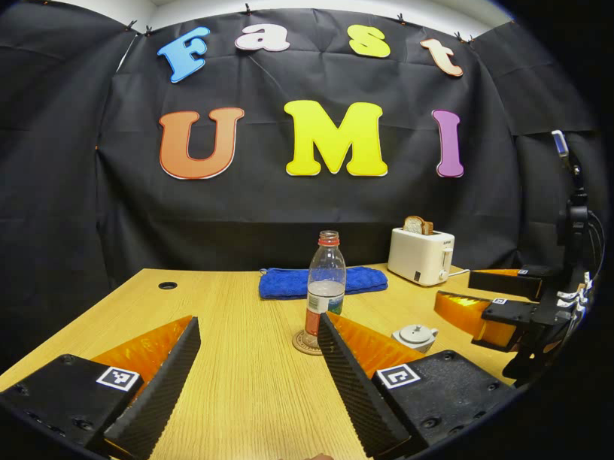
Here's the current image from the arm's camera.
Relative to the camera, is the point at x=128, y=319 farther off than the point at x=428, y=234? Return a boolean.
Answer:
False
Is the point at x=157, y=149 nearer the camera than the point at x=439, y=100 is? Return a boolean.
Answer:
True
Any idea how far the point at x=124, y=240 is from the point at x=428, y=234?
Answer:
968 millimetres
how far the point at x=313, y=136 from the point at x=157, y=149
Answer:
521 millimetres
